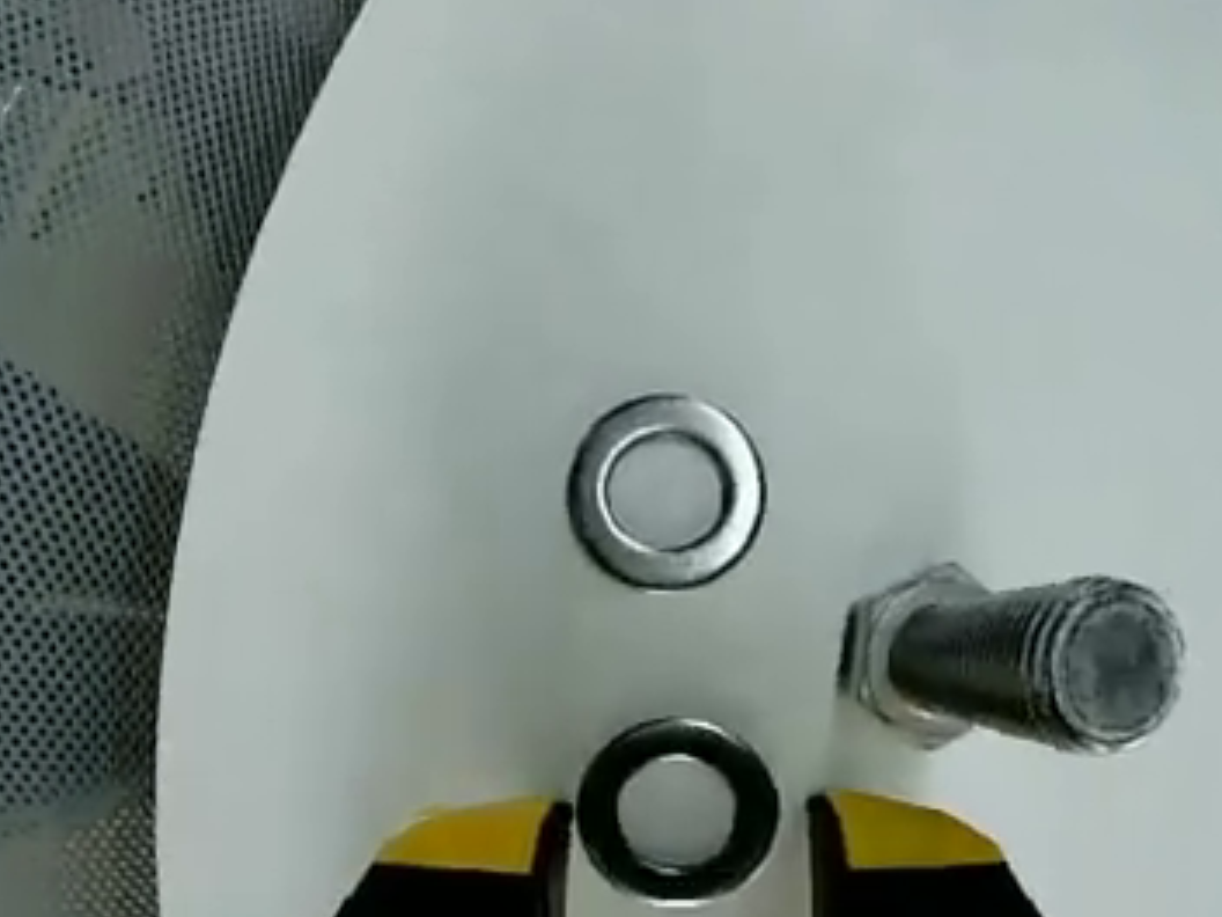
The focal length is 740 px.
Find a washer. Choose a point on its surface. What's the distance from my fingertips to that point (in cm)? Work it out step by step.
Where the fingertips would meet: at (724, 776), depth ≈ 12.8 cm
Washer: at (661, 415), depth ≈ 14.0 cm
Ahead = object depth - fingertip depth = 14.0 - 12.8 = 1.2 cm
Right of the fingertips ≈ -1.2 cm
Down from the fingertips ≈ -6.7 cm
Distance = √(ahead² + right² + down²) = √(1.2² + (-1.2)² + (-6.7)²) = 6.9 cm
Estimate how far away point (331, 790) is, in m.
0.126
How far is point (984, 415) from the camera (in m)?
0.139
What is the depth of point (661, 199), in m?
0.151
